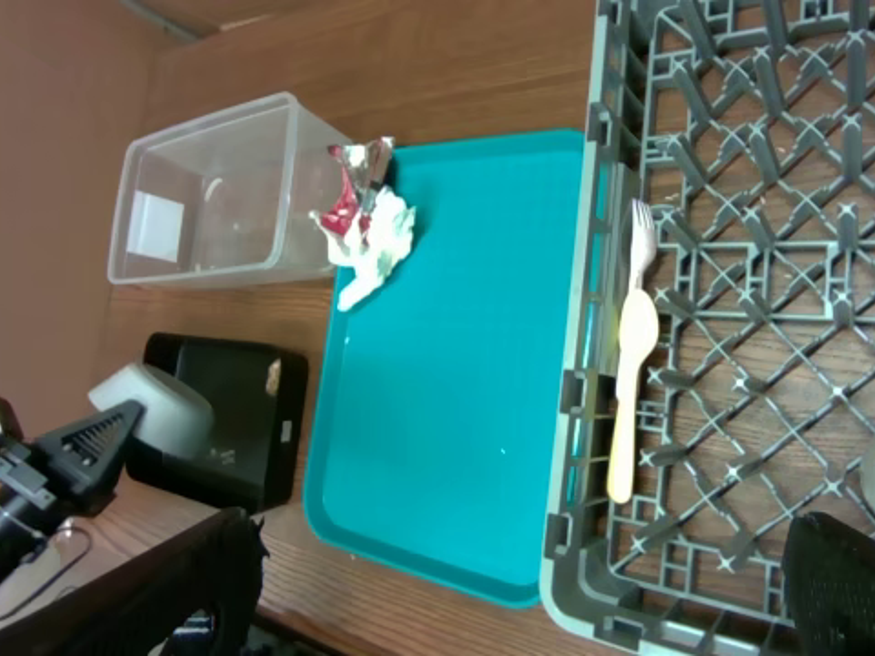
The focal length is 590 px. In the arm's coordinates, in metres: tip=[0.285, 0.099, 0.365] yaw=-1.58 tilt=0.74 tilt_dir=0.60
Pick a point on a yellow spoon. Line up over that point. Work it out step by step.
Yellow spoon: at (638, 316)
Where the gripper would land: (765, 449)
Error right in the image ~ -0.077 m
Error up in the image ~ 0.093 m
Image right, in the arm's axes = (cos(yaw), sin(yaw)) = (cos(-1.58), sin(-1.58)) = (-0.009, -1.000)
Image up, in the arm's axes = (-sin(yaw), cos(yaw)) = (1.000, -0.009)
Move = error right * image right + error up * image up = -0.077 * (-0.009, -1.000) + 0.093 * (1.000, -0.009) = (0.094, 0.076) m
Goal = tip + move = (0.285, 0.099) + (0.094, 0.076) = (0.379, 0.175) m
Distance to move = sqrt(0.094**2 + 0.076**2) = 0.121 m
Lined up already (within 0.02 m)? 0.121 >= 0.02, so no
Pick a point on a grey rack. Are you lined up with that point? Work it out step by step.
Grey rack: at (784, 110)
Where the gripper would land: (765, 449)
Error right in the image ~ 0.028 m
Error up in the image ~ 0.244 m
Image right, in the arm's axes = (cos(yaw), sin(yaw)) = (cos(-1.58), sin(-1.58)) = (-0.009, -1.000)
Image up, in the arm's axes = (-sin(yaw), cos(yaw)) = (1.000, -0.009)
Move = error right * image right + error up * image up = 0.028 * (-0.009, -1.000) + 0.244 * (1.000, -0.009) = (0.244, -0.030) m
Goal = tip + move = (0.285, 0.099) + (0.244, -0.030) = (0.529, 0.069) m
Distance to move = sqrt(0.244**2 + (-0.030)**2) = 0.246 m
Lined up (within 0.02 m)? 0.246 >= 0.02, so no
